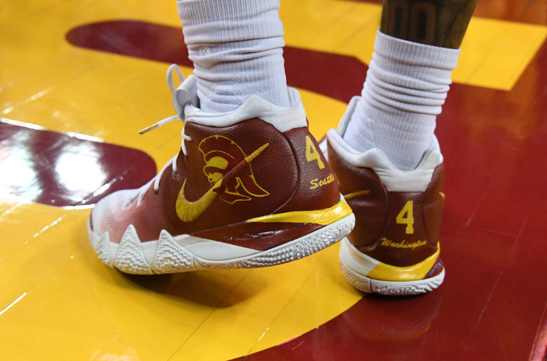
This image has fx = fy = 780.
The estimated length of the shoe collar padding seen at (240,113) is 138 mm.
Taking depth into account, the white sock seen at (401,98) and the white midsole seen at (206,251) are 279 mm apart.
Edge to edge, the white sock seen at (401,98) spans 93 mm.
